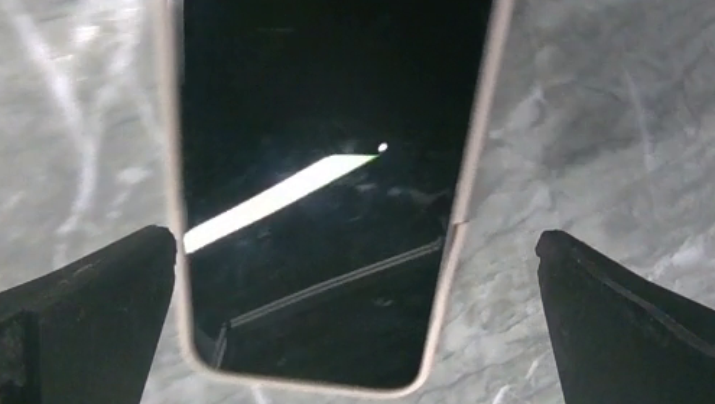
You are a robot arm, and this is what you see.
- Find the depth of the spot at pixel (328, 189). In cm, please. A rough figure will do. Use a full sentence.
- Measured from the camera, the spot at pixel (328, 189) is 16cm away.
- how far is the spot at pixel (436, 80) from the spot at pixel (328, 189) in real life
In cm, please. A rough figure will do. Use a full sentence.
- The spot at pixel (328, 189) and the spot at pixel (436, 80) sit about 4cm from each other.
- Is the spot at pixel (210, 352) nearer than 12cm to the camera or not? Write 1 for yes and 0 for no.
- 0
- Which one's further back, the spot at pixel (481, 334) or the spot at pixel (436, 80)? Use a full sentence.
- Of the spot at pixel (481, 334) and the spot at pixel (436, 80), the more distant from the viewpoint is the spot at pixel (481, 334).
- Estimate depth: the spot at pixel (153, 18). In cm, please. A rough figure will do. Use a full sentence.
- The depth at the spot at pixel (153, 18) is 15cm.
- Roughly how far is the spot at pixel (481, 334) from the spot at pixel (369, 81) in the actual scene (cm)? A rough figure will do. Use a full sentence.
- Going straight from the spot at pixel (481, 334) to the spot at pixel (369, 81) covers 9cm.
